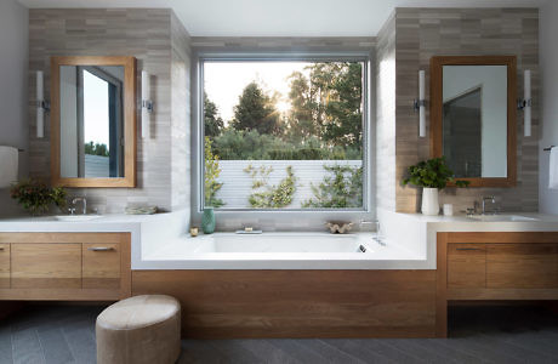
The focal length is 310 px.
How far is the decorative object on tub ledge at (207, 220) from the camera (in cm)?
306.1
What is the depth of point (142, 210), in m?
2.626
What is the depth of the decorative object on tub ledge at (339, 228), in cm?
307.0
